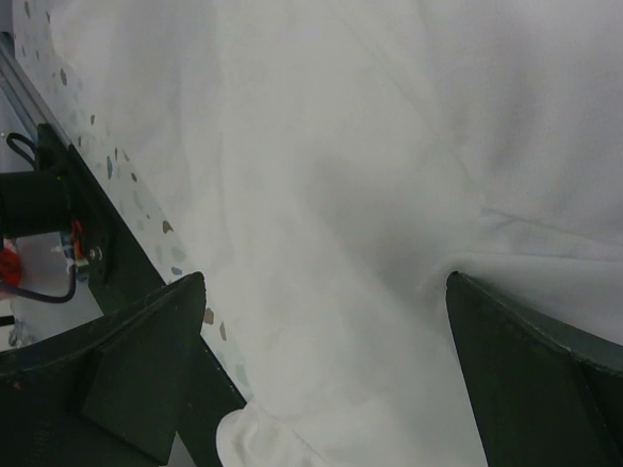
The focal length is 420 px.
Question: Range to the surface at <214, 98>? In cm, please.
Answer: Around 24.2 cm

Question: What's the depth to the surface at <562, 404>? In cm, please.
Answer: Around 7.4 cm

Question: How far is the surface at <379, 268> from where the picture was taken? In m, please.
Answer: Around 0.178 m

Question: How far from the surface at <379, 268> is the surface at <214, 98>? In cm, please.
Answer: Around 14.1 cm

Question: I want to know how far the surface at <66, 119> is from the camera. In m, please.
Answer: Around 0.439 m

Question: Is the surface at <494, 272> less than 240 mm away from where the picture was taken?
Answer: Yes

